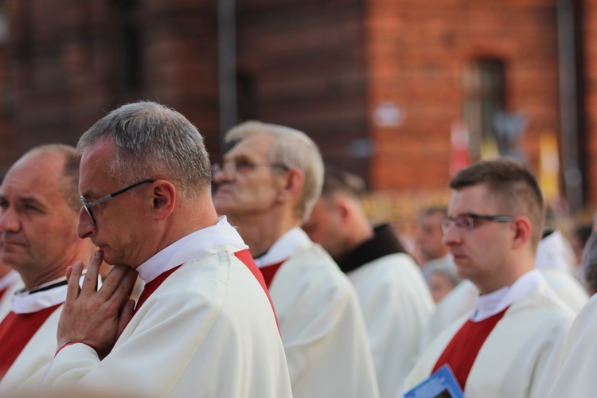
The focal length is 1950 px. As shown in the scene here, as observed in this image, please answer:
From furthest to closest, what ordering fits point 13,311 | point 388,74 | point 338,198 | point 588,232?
point 388,74
point 588,232
point 338,198
point 13,311

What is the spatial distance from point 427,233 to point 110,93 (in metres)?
31.2

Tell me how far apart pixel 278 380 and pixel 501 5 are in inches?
1439

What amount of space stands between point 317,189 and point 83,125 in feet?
131

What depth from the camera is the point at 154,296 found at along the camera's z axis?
5.40 metres

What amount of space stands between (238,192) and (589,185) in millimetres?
33634

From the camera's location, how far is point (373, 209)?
36812 mm

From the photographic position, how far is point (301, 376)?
8.46 meters

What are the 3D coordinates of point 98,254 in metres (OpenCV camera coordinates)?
(-0.60, 0.16, 5.80)

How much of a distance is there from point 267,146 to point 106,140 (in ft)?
13.7

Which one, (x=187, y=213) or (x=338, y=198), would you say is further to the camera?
(x=338, y=198)

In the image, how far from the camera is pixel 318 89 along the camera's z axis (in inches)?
1587

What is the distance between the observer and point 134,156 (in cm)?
554

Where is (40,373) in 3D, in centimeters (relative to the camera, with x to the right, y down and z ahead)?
(-81, 55, 614)

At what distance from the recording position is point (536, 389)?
757 cm

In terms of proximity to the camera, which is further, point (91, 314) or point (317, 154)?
point (317, 154)

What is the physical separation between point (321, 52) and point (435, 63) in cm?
237

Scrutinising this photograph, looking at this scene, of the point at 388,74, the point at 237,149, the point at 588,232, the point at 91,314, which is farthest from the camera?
the point at 388,74

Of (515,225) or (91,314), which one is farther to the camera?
(515,225)

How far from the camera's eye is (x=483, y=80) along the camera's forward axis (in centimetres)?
4169

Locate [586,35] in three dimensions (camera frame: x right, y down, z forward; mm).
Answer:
(6216, -3533, 42062)

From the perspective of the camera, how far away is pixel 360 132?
127ft

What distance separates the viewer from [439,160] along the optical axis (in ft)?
132
